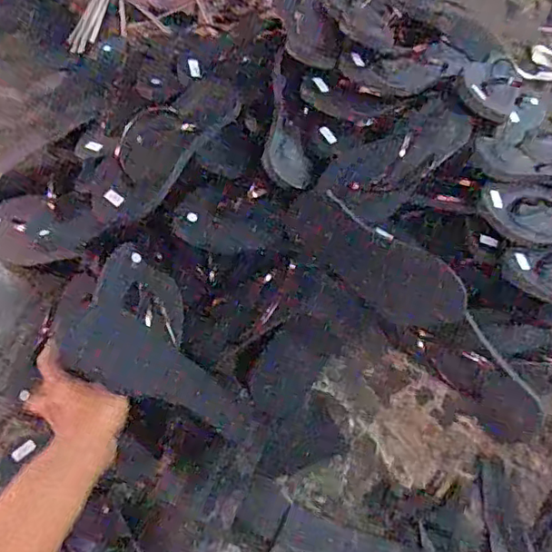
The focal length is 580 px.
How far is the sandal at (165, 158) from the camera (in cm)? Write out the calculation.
Edges: (219, 77), (96, 217)
Actual span ≈ 23.3 cm
Apparent span = √((219 − 96)² + (217 − 77)²) = 186 px
Depth = focal length × actual span ÷ apparent span = 580 × 23.3 ÷ 186 = 72.7 cm
